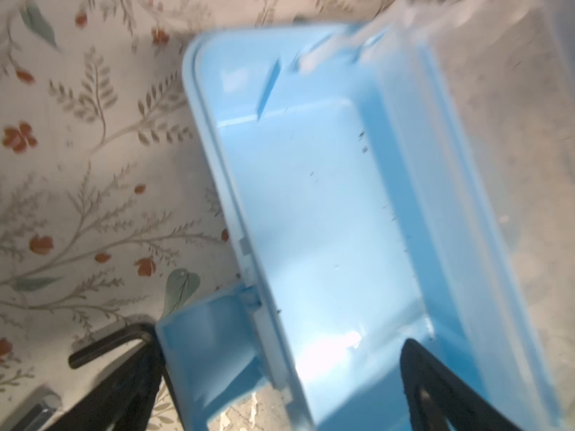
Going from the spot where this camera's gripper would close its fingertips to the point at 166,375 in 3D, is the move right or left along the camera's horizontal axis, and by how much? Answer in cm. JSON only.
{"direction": "left", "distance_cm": 6.9}

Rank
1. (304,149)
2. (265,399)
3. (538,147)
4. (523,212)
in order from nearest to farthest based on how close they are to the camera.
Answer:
(265,399)
(304,149)
(523,212)
(538,147)

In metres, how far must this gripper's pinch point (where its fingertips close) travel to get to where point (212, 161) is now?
0.08

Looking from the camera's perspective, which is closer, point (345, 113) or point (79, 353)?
point (79, 353)

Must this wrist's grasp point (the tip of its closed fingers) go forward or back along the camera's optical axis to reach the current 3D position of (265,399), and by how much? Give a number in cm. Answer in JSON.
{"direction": "forward", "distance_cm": 7.0}

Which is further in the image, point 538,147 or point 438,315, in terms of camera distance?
point 538,147

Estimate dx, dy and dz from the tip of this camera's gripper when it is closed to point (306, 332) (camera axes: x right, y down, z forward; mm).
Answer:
(17, 30, 85)

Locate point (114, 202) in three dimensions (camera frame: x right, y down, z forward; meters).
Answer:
(-0.109, -0.008, 0.150)

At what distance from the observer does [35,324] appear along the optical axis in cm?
12.9

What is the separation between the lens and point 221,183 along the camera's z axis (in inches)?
4.06

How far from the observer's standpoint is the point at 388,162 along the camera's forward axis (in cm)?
21.5

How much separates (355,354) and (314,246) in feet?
0.28

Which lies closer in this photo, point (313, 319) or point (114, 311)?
point (114, 311)

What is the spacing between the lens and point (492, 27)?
0.31m

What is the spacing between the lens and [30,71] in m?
0.14

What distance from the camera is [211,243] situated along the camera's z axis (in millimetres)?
166

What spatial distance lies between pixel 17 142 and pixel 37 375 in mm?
123

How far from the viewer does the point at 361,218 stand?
207mm

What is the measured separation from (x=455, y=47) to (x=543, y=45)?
18.0cm

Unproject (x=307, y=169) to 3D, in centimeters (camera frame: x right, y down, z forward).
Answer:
(1.6, -3.5, 19.6)

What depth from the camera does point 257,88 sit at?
15.6cm

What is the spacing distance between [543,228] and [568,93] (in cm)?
20.9

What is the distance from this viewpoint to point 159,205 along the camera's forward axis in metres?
0.16

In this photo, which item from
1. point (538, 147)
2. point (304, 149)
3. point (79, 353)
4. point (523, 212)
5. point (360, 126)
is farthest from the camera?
point (538, 147)

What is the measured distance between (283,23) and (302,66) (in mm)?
92

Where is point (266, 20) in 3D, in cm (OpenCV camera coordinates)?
(-1.8, -15.3, 20.3)

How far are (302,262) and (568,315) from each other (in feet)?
1.08
